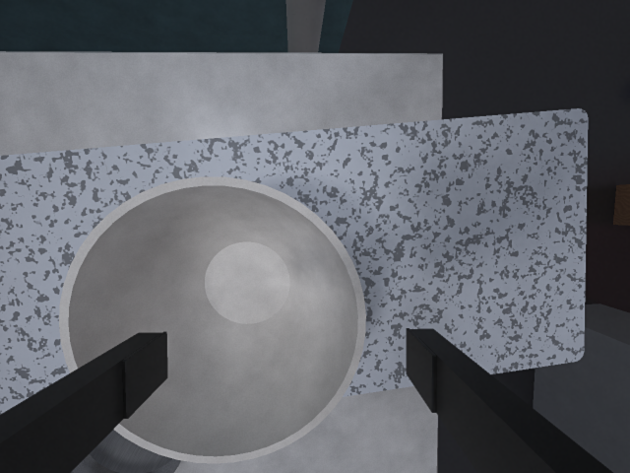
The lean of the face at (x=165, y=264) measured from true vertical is 31°.
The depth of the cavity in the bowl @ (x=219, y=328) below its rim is 3.5 inches.
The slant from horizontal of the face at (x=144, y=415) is 83°.
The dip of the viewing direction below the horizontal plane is 82°.
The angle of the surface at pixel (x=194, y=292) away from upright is 39°.
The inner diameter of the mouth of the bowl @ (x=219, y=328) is 6.2 inches.
